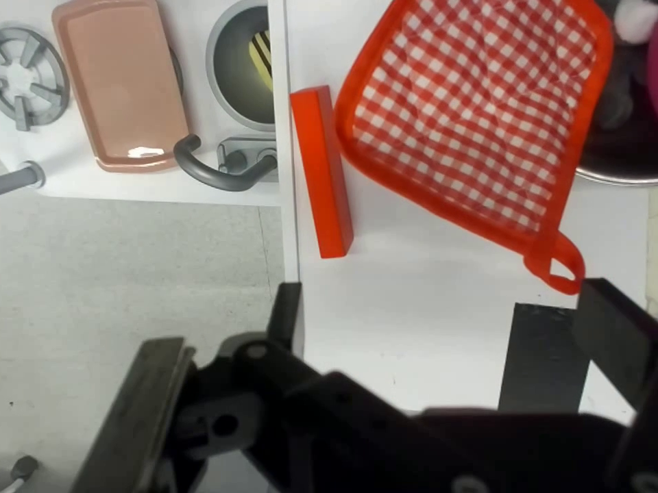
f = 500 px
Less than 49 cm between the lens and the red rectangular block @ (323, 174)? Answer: yes
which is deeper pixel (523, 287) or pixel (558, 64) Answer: pixel (523, 287)
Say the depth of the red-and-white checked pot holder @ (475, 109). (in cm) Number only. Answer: 20.5
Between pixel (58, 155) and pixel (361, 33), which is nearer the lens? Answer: pixel (361, 33)
